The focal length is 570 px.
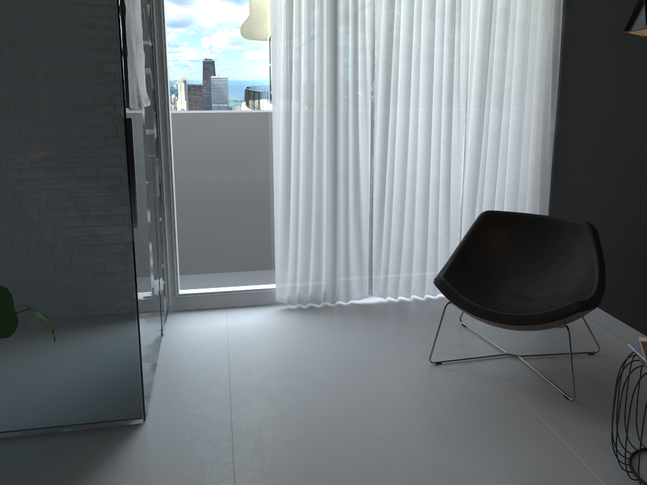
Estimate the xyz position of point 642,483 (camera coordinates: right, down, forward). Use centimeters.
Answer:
(114, 85, 211)

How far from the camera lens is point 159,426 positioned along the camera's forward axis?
2.46 m

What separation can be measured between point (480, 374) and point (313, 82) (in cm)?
184

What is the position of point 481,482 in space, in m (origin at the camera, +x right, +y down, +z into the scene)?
(0.57, 0.86, 2.13)

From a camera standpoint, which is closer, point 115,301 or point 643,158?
point 115,301

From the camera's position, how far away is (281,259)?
3596 mm

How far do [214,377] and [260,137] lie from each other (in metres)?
1.45

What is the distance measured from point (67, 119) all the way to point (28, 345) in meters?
0.91

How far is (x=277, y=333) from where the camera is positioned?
10.9ft

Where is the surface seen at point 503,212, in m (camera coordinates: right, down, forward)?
(1.01, -0.17, 3.23)

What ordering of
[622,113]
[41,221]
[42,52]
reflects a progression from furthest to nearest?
1. [622,113]
2. [41,221]
3. [42,52]

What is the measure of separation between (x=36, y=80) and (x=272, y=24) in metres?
1.53

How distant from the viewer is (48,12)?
199 centimetres

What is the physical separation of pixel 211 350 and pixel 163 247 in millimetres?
731

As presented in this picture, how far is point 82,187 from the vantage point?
85.9 inches

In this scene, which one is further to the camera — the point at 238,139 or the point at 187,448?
the point at 238,139

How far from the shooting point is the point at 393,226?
12.2 ft

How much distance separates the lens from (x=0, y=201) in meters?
2.14

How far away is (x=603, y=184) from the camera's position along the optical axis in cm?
327

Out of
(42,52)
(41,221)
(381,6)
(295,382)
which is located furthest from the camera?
(381,6)

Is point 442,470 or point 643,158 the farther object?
point 643,158

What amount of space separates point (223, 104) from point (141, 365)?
1.66m

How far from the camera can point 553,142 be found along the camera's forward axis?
3721mm
